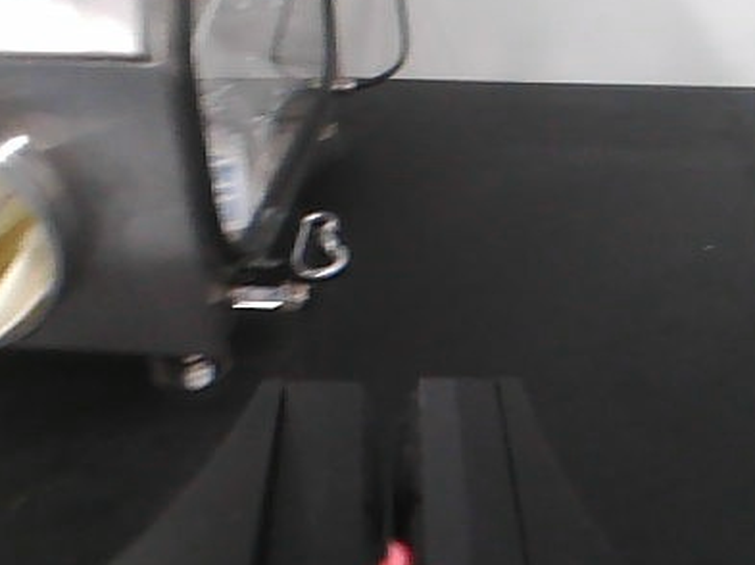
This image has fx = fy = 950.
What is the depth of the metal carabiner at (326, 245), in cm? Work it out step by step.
True size: about 4.1 cm
Endpoints: (294, 245), (344, 245)
Size in the image = 344 - 294 = 50 px
Depth = focal length * true size / size in the image = 950 * 4.1 / 50 = 77.9 cm
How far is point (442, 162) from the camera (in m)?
0.899
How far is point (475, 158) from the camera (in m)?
0.900
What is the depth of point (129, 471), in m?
0.567
